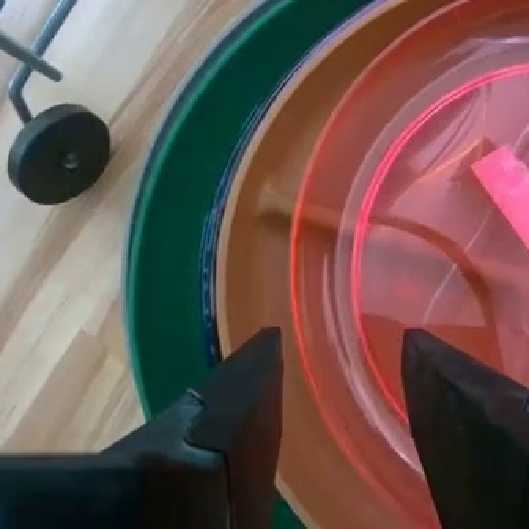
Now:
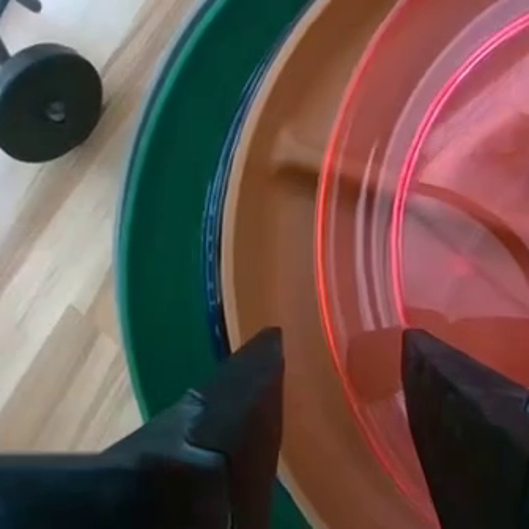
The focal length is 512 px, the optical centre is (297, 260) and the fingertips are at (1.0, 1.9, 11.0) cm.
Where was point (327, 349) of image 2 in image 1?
[300, 362]
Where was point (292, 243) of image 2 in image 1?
[274, 275]
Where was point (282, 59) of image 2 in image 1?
[264, 126]
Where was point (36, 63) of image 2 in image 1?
[55, 123]
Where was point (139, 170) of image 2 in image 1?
[144, 214]
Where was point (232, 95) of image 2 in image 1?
[223, 148]
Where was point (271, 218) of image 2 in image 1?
[256, 253]
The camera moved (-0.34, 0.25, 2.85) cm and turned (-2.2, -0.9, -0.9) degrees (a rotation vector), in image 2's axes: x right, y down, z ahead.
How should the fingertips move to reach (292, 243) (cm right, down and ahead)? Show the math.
Match in image 1: (274, 275)
Lens distortion: small, but the point shifts too little to triangulate reliably
Depth ≈ 12.7 cm
Right of the camera = (x − centre x) × depth / focal length = (292 − 297) × 12.7 / 512 = -0.1 cm
Down from the camera = (y − centre y) × depth / focal length = (243 − 260) × 12.7 / 512 = -0.4 cm
From the fingertips = (right, down, depth) − fingertips = (-0.1, -0.4, 12.7) − (1.0, 1.9, 11.0) = (-1.1, -2.3, 1.7) cm
Between the fingers? no
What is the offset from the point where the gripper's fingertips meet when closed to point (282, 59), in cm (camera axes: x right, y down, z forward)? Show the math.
Match in image 1: (264, 126)
Lens distortion: small
Without the rotation = (264, 126) rotated by (2.2, 0.9, 0.9) degrees = (274, 104)
Parallax in y = 104 − 59 = 45 px
Pixels from centre = 104 − 260 = -156 px
Depth = (focal length × move down − pixels from centre × move ahead) / parallax = (512 × 0.25 − (-156) × 2.85) / 45 = (128 − (-444.6)) / 45 = 572.6 / 45 = 12.7 cm
Right of the camera = (x − centre x) × depth / focal length = (282 − 297) × 12.7 / 512 = -0.4 cm
Down from the camera = (y − centre y) × depth / focal length = (59 − 260) × 12.7 / 512 = -5.0 cm
From the fingertips = (right, down, depth) − fingertips = (-0.4, -5.0, 12.7) − (1.0, 1.9, 11.0) = (-1.4, -6.9, 1.7) cm
Between the fingers? no
